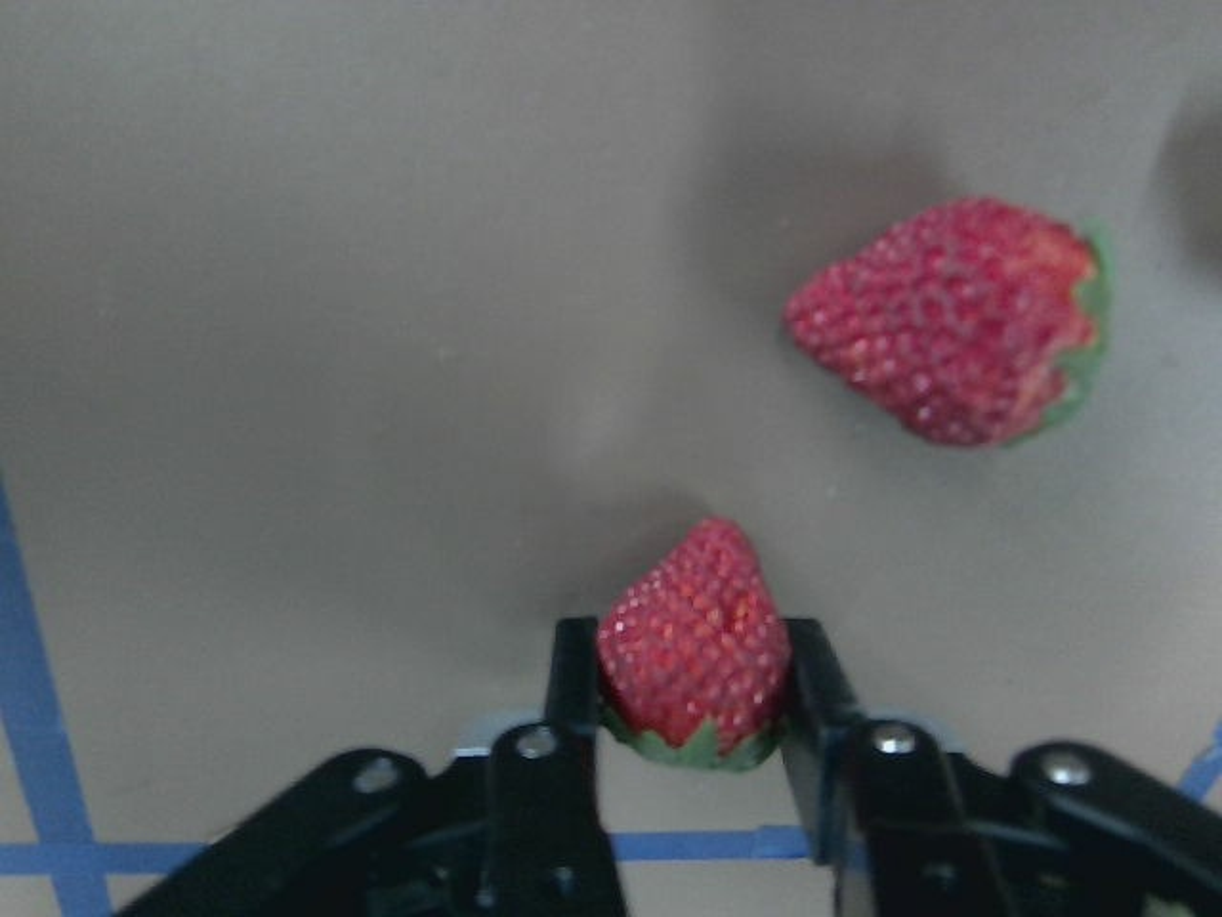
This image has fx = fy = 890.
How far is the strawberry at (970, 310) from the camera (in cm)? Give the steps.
Actual size ≈ 3.2 cm
Endpoints: (875, 241), (1083, 393)
Apparent size = sqrt((1083 - 875)^2 + (393 - 241)^2) = 258 px
Distance = focal length * actual size / apparent size = 890 * 3.2 / 258 = 11.0 cm
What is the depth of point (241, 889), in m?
0.09
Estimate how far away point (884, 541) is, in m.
0.15
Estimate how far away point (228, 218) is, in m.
0.11
